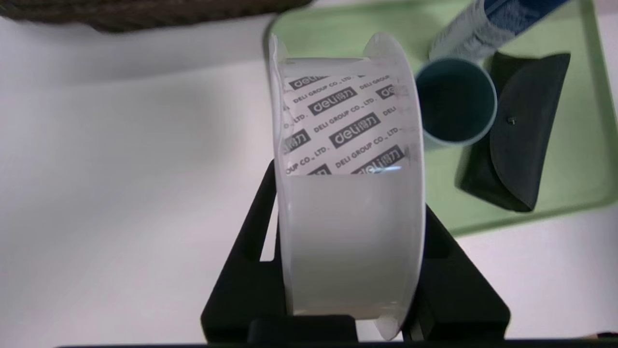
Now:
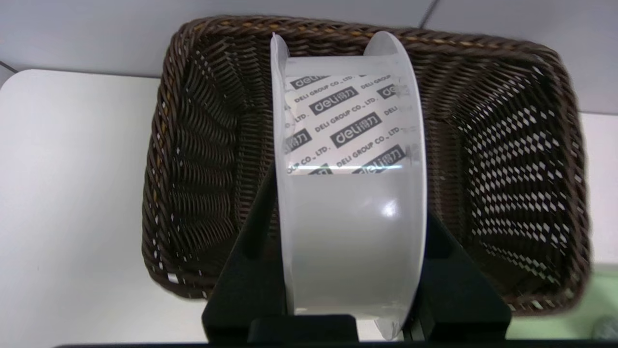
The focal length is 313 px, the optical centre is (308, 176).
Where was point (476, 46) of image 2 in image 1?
out of view
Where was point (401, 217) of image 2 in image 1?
moved
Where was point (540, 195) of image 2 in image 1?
out of view
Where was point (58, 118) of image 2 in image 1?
out of view
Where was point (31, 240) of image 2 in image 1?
out of view
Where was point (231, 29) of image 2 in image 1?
out of view
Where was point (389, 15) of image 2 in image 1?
out of view
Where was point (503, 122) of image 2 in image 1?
out of view
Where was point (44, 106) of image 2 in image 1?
out of view
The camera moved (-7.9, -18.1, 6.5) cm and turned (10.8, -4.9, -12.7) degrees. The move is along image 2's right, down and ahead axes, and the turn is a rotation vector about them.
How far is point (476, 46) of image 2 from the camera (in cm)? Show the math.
Same point in image 1: out of view, so can't triangulate
Depth by eye ~ 23.5 cm
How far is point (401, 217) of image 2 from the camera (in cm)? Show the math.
Same point in image 1: it moved, so can't triangulate
Depth by eye ~ 7.5 cm
